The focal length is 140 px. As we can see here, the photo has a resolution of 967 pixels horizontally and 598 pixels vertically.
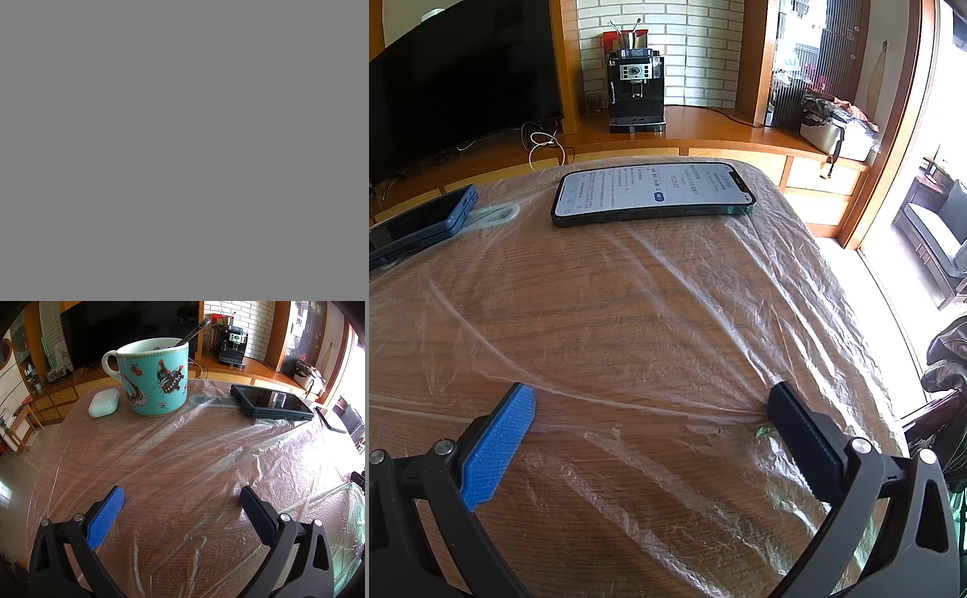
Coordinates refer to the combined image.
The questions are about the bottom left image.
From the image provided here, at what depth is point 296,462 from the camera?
127mm

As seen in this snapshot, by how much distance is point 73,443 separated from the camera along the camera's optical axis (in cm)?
14.3

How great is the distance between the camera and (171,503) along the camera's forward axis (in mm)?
107

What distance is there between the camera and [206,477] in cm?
12.1

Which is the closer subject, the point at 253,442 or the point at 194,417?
the point at 253,442

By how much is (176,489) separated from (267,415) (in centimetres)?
15.2

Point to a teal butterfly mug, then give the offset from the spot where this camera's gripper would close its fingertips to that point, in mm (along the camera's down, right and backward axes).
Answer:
(155, 379), offset (-105, -25, 6)

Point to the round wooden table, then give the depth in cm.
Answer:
(75, 429), 15.8 cm

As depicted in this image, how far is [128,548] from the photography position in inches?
3.30

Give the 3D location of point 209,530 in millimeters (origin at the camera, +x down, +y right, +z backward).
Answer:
(61, 22, -94)

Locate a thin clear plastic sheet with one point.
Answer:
(205, 447)

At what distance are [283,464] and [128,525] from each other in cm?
16.6

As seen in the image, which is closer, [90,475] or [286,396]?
[90,475]

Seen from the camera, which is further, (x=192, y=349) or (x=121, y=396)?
(x=192, y=349)

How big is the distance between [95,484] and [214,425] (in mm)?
141

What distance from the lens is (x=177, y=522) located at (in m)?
0.098

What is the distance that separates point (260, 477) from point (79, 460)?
194 millimetres

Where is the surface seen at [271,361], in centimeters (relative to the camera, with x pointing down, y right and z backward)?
(-95.8, 98.9, -106.0)

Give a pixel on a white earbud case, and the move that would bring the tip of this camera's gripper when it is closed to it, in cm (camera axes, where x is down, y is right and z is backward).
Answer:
(104, 405), offset (-9.5, -10.4, -3.2)

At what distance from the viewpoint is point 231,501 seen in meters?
0.107

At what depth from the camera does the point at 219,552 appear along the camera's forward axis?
83 mm
